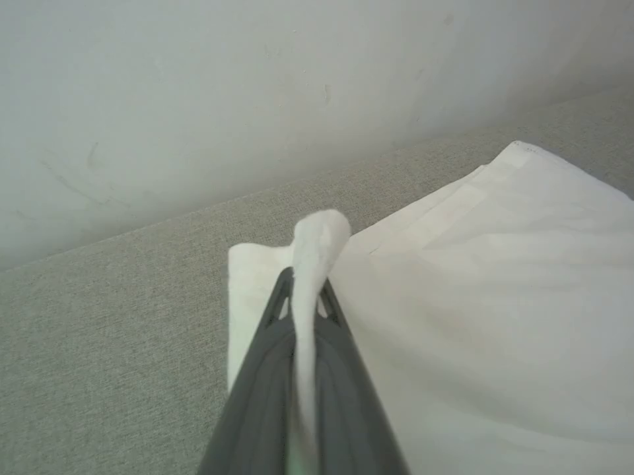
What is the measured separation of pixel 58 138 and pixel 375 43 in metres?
0.297

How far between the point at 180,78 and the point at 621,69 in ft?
1.763

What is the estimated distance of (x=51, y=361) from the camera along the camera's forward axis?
0.615 ft

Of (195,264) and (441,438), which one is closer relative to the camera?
(441,438)

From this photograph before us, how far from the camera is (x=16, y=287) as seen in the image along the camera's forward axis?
0.227 metres

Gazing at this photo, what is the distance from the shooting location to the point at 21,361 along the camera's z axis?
189mm

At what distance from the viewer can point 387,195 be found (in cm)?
25.8

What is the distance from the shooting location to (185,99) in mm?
284

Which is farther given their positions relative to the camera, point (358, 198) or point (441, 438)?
point (358, 198)

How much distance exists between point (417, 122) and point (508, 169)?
15.0 centimetres

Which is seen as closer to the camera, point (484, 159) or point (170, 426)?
point (170, 426)

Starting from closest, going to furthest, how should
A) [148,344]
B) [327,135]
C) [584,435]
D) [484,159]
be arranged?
[584,435] < [148,344] < [484,159] < [327,135]

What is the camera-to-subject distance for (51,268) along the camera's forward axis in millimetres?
236

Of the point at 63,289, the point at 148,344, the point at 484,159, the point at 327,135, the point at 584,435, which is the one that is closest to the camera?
the point at 584,435

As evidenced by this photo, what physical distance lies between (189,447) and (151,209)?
0.291 metres

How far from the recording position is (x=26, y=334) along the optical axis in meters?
0.200

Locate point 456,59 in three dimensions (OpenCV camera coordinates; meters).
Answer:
(0.142, -0.183, 0.324)

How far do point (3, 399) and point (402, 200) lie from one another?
0.283m

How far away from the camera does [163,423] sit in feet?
0.532

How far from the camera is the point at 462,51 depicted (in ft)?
1.048

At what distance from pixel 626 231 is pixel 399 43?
0.771ft

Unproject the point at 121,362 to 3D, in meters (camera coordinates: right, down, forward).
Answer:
(-0.112, 0.072, 0.184)

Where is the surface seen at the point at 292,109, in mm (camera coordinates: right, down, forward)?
(-24, -128, 322)
